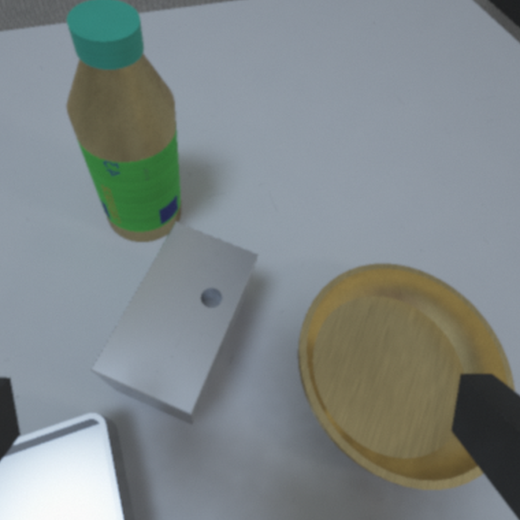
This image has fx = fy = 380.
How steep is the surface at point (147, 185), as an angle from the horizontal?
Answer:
90 degrees
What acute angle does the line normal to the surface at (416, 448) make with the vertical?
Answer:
0 degrees
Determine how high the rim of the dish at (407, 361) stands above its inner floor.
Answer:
0.023m
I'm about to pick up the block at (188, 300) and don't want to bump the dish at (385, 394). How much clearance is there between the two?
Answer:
0.039m
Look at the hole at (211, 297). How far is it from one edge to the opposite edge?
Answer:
0.011m
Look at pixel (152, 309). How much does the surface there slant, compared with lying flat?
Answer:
0 degrees
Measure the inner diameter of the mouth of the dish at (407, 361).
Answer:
0.120m
